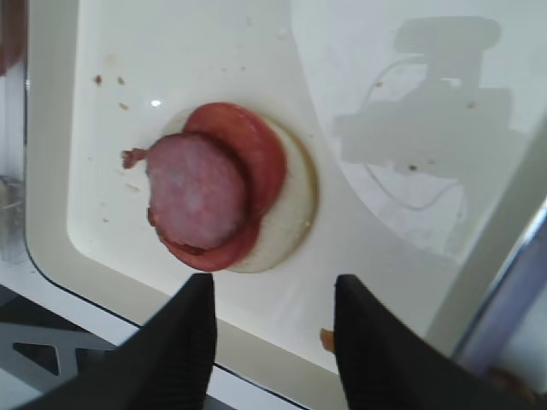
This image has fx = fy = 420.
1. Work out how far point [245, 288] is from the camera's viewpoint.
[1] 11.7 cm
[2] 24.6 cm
[2] 24.6 cm
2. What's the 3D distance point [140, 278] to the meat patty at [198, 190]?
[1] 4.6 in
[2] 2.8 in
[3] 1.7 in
[1] 4.6 in
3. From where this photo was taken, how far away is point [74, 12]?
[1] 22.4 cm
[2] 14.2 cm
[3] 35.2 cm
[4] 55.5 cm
[1] 22.4 cm
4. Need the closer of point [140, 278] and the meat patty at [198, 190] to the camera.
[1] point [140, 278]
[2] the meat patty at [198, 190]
[2] the meat patty at [198, 190]
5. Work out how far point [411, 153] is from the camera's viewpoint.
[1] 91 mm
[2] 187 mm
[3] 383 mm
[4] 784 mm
[2] 187 mm
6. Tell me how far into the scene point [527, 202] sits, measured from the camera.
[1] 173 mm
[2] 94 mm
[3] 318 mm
[1] 173 mm
